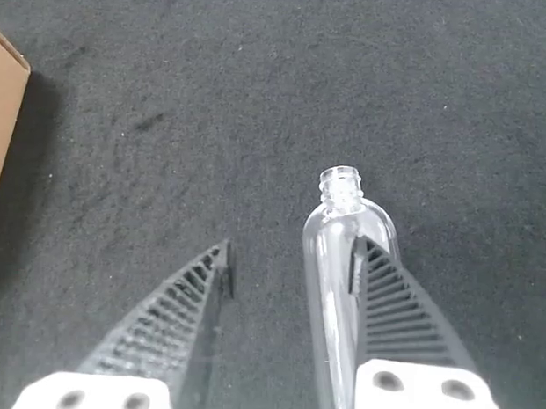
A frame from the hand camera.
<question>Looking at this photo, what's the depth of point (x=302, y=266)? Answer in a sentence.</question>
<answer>The camera is 19.9 cm from point (x=302, y=266).</answer>
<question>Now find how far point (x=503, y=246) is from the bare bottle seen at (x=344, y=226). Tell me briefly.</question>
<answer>About 8.6 cm.</answer>
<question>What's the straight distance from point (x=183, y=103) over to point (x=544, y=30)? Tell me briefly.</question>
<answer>roughly 21.6 cm</answer>
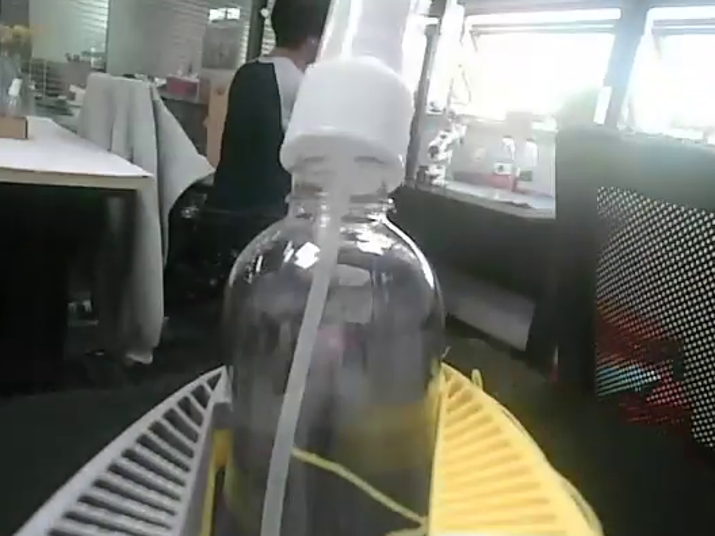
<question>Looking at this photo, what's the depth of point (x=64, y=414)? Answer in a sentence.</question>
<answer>The camera is 36.0 cm from point (x=64, y=414).</answer>
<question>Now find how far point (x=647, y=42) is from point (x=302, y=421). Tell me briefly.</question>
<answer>About 242.8 cm.</answer>
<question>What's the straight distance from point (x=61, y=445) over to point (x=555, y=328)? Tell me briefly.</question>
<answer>roughly 38.7 cm</answer>
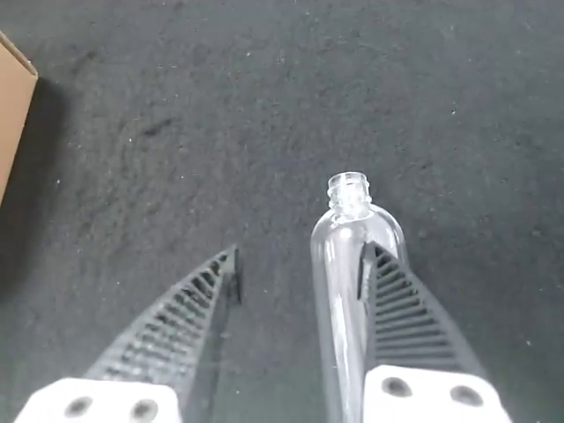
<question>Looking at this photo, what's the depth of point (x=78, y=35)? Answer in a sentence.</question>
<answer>The camera is 26.7 cm from point (x=78, y=35).</answer>
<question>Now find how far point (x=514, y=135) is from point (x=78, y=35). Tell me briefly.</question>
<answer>About 27.4 cm.</answer>
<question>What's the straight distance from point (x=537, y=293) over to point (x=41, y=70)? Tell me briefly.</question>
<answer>roughly 31.1 cm</answer>
